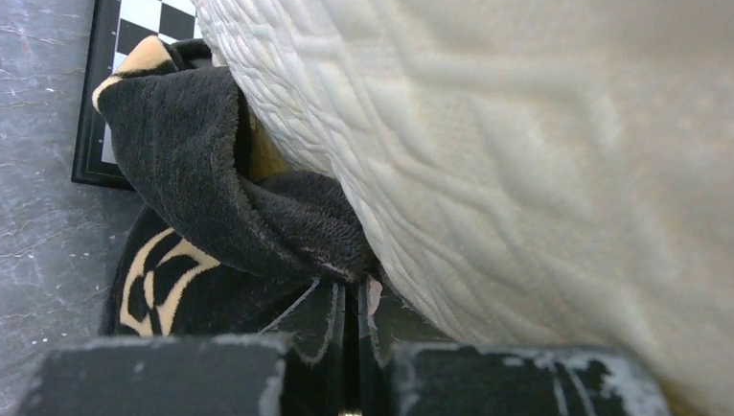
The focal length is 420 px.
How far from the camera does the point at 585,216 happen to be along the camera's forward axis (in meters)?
0.054

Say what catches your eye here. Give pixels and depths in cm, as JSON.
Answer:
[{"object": "pillow", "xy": [521, 149], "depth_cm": 5.7}]

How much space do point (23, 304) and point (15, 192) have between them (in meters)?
0.095

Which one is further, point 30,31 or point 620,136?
point 30,31

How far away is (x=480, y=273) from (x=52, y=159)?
1.388 feet

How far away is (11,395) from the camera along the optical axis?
0.326 meters

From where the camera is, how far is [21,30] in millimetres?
361

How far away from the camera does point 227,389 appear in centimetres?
3.1

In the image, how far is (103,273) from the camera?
383mm

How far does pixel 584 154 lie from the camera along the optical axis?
0.050 meters

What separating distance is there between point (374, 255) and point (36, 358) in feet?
1.218

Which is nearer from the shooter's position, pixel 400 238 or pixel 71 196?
pixel 400 238

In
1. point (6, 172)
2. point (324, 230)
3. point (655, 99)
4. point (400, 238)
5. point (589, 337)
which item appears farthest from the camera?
point (6, 172)

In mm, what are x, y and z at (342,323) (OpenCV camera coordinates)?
(-5, 24, 86)

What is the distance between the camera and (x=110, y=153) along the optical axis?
0.378 meters

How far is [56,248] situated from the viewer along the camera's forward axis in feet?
1.176

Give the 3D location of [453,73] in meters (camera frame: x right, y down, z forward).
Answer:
(0.013, -0.020, 0.061)

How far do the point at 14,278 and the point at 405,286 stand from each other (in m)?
0.380
